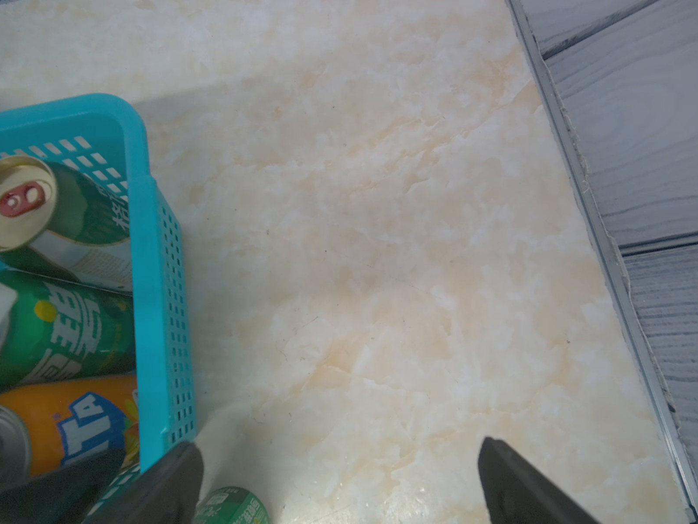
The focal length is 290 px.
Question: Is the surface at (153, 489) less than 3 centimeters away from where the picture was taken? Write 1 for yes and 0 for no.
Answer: 0

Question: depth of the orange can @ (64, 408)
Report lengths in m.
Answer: 0.154 meters

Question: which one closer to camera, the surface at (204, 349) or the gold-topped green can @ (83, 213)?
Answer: The gold-topped green can @ (83, 213)

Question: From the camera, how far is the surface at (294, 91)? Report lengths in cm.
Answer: 31.2 centimeters

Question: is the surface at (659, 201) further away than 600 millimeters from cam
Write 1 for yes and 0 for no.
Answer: 0

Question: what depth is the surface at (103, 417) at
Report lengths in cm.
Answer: 16.9 centimeters

